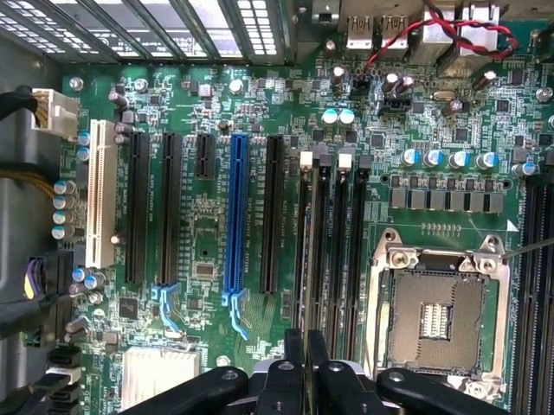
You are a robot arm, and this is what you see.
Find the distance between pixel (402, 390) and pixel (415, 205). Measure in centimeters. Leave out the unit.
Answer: 12.1
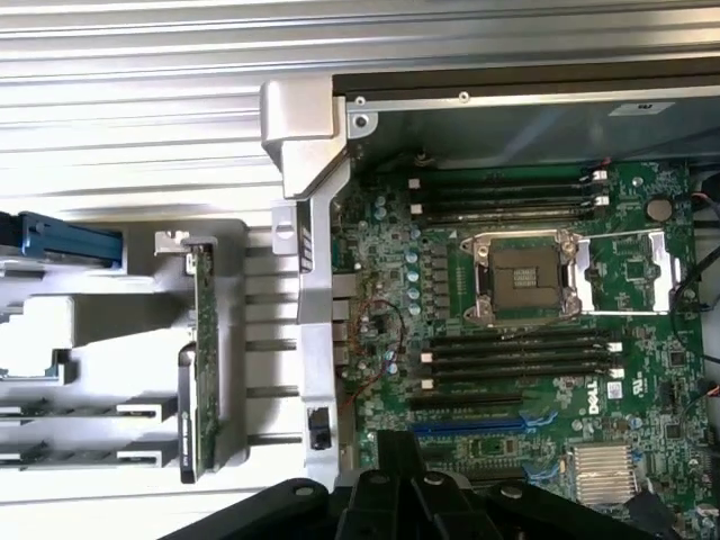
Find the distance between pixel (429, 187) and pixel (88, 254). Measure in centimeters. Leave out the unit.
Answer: 25.7
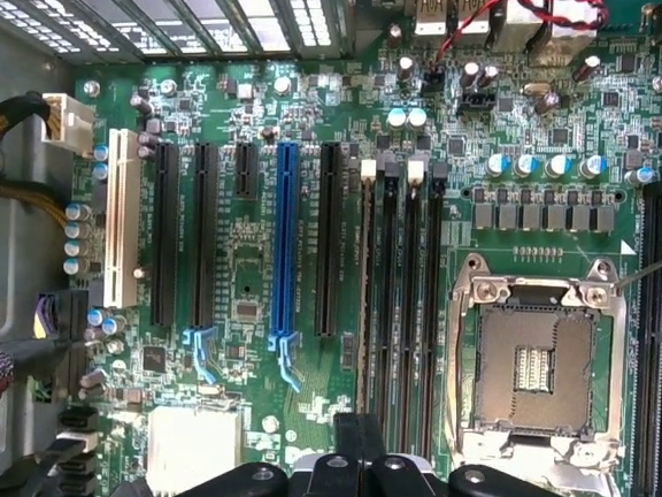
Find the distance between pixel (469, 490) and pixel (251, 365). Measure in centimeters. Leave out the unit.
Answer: 14.9
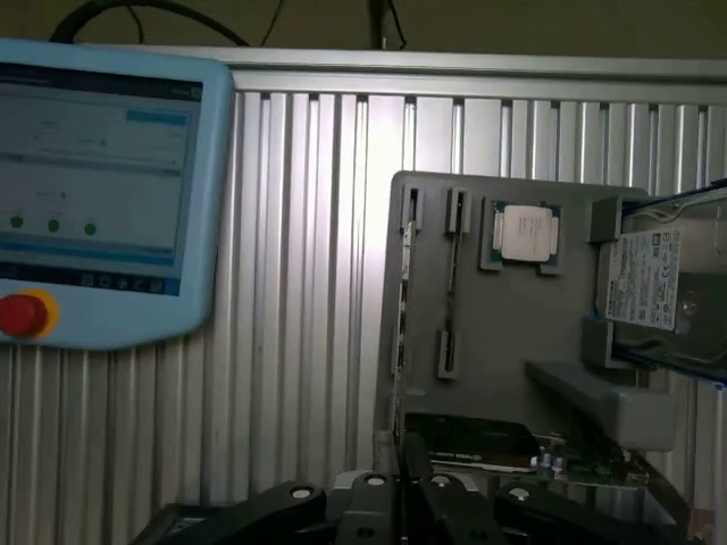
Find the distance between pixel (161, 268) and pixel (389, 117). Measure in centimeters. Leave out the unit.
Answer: 21.6
